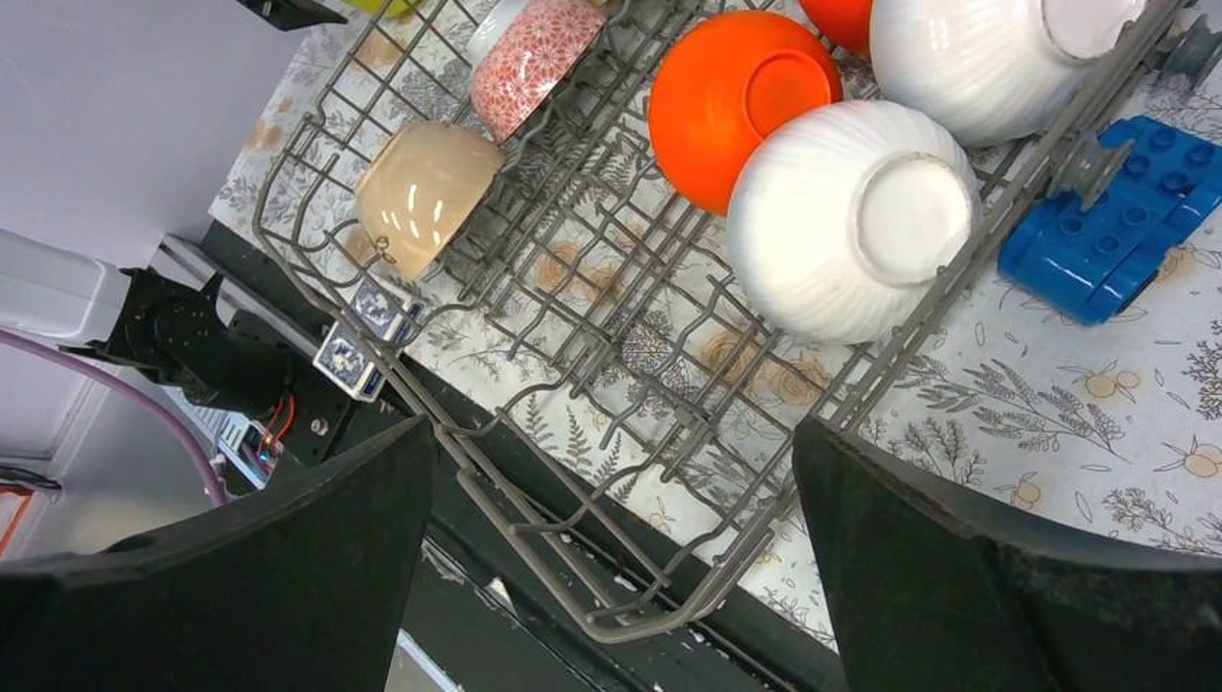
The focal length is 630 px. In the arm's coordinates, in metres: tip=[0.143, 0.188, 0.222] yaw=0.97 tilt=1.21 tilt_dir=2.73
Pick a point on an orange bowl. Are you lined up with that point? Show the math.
Orange bowl: at (748, 72)
Going straight down, the gripper lands at: (798, 488)
Gap right in the picture ≈ 0.012 m, ignoring height (the point only appears left of the landing spot because of the viewpoint)
Gap up in the picture ≈ 0.190 m
Picture right, in the arm's axes = (cos(yaw), sin(yaw)) = (cos(0.97), sin(0.97)) = (0.565, 0.825)
Picture up, in the arm's axes = (-sin(yaw), cos(yaw)) = (-0.825, 0.565)
Move = gap right * picture right + gap up * picture up = 0.012 * (0.565, 0.825) + 0.190 * (-0.825, 0.565) = (-0.150, 0.117) m
Goal = tip + move = (0.143, 0.188) + (-0.150, 0.117) = (-0.007, 0.305) m
Length of the move = sqrt((-0.150)^2 + 0.117^2) = 0.190 m
Lined up (within 0.02 m)? 0.190 >= 0.02, so no
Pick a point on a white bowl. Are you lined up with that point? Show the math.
White bowl: at (855, 202)
Going straight down, the gripper lands at: (798, 488)
Gap right in the picture ≈ 0.053 m
Gap up in the picture ≈ 0.105 m
Picture right, in the arm's axes = (cos(yaw), sin(yaw)) = (cos(0.97), sin(0.97)) = (0.565, 0.825)
Picture up, in the arm's axes = (-sin(yaw), cos(yaw)) = (-0.825, 0.565)
Move = gap right * picture right + gap up * picture up = 0.053 * (0.565, 0.825) + 0.105 * (-0.825, 0.565) = (-0.057, 0.103) m
Goal = tip + move = (0.143, 0.188) + (-0.057, 0.103) = (0.086, 0.291) m
Length of the move = sqrt((-0.057)^2 + 0.103^2) = 0.118 m
Lined up (within 0.02 m)? 0.118 >= 0.02, so no
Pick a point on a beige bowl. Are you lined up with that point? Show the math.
Beige bowl: at (425, 180)
Going straight down, the gripper lands at: (798, 488)
Gap right in the picture ≈ -0.194 m
Gap up in the picture ≈ 0.189 m
Picture right, in the arm's axes = (cos(yaw), sin(yaw)) = (cos(0.97), sin(0.97)) = (0.565, 0.825)
Picture up, in the arm's axes = (-sin(yaw), cos(yaw)) = (-0.825, 0.565)
Move = gap right * picture right + gap up * picture up = -0.194 * (0.565, 0.825) + 0.189 * (-0.825, 0.565) = (-0.266, -0.053) m
Goal = tip + move = (0.143, 0.188) + (-0.266, -0.053) = (-0.123, 0.135) m
Length of the move = sqrt((-0.266)^2 + (-0.053)^2) = 0.271 m
Lined up (within 0.02 m)? 0.271 >= 0.02, so no
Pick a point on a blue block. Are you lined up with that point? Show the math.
Blue block: at (1084, 258)
Going straight down, the gripper lands at: (798, 488)
Gap right in the picture ≈ 0.140 m
Gap up in the picture ≈ 0.093 m
Picture right, in the arm's axes = (cos(yaw), sin(yaw)) = (cos(0.97), sin(0.97)) = (0.565, 0.825)
Picture up, in the arm's axes = (-sin(yaw), cos(yaw)) = (-0.825, 0.565)
Move = gap right * picture right + gap up * picture up = 0.140 * (0.565, 0.825) + 0.093 * (-0.825, 0.565) = (0.002, 0.168) m
Goal = tip + move = (0.143, 0.188) + (0.002, 0.168) = (0.145, 0.356) m
Length of the move = sqrt(0.002^2 + 0.168^2) = 0.168 m
Lined up (within 0.02 m)? 0.168 >= 0.02, so no
